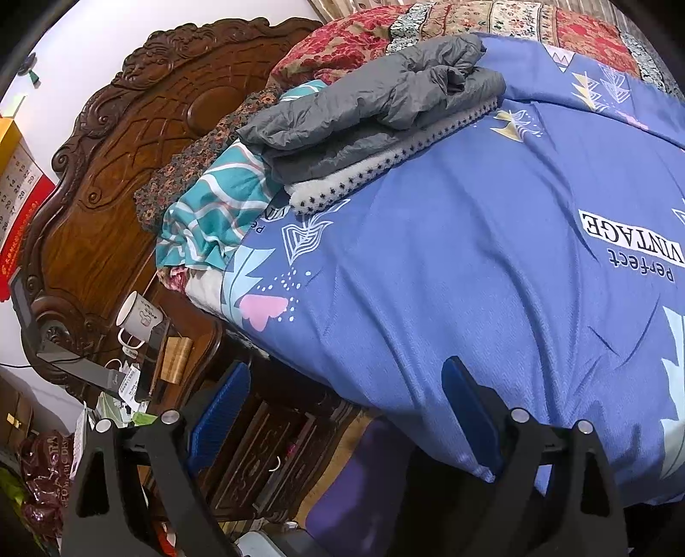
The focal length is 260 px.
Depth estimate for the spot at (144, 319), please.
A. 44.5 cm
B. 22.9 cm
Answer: A.
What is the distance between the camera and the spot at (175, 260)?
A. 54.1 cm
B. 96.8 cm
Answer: A.
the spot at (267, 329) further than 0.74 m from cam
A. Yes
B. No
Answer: B.
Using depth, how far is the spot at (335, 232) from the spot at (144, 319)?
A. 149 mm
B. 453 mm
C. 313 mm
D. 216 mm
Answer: B.
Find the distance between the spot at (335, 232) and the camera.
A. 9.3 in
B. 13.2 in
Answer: B.
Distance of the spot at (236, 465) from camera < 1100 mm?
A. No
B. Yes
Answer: B.
